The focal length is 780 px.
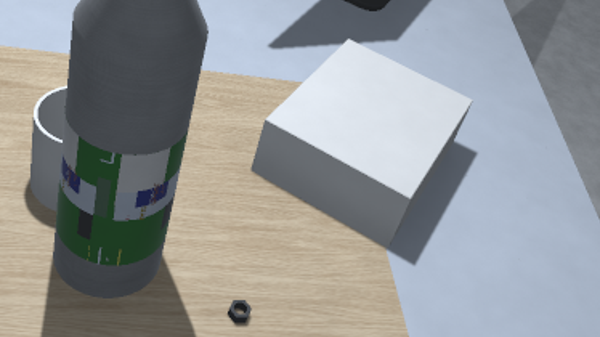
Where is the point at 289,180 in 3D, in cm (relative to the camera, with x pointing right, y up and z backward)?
(-1.0, -1.1, -75.2)

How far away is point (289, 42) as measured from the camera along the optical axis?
0.95m

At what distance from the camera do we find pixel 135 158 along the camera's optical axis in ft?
1.72

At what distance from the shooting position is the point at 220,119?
814 millimetres

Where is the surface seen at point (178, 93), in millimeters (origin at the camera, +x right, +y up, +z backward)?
(-79, 49, -504)

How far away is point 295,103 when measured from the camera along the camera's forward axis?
0.75 m

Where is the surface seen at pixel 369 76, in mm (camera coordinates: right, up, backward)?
(73, 97, -818)

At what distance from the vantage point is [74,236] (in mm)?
585

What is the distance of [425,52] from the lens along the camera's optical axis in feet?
3.32

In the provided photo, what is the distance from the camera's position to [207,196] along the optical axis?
73.0cm

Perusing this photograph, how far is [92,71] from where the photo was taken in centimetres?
48.2

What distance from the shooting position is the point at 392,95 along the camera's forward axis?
0.80 meters
